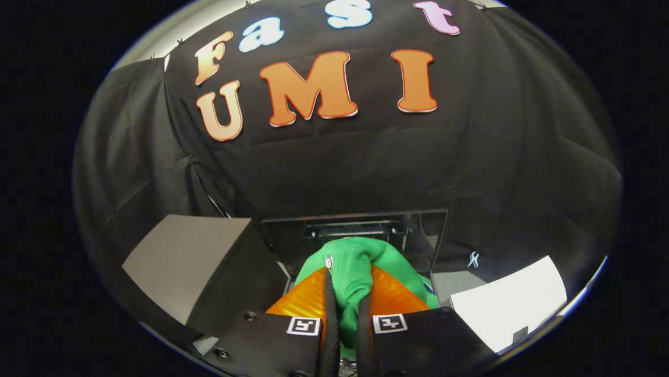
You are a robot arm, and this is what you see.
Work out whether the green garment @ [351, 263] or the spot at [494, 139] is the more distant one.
the spot at [494, 139]
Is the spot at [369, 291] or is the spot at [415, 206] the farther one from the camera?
the spot at [415, 206]
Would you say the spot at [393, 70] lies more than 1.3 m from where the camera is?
no
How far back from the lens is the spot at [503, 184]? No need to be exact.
0.69 m
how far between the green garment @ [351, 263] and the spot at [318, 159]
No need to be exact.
0.77 m
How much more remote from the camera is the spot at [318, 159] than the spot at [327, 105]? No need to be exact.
0.14 m
